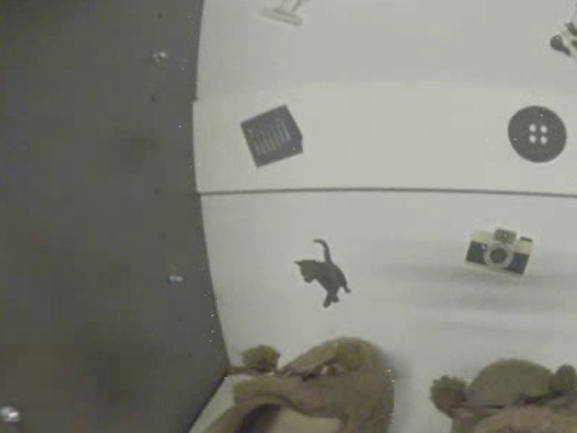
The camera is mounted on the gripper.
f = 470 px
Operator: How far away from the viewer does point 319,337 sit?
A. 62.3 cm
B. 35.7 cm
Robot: B
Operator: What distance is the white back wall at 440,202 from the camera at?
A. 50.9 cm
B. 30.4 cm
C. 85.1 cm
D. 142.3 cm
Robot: B
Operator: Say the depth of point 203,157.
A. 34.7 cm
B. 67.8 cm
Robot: A
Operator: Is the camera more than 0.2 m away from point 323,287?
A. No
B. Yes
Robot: B
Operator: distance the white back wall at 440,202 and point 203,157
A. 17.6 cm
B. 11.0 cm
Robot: A
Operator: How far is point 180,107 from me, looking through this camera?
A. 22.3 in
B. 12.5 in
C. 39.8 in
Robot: B
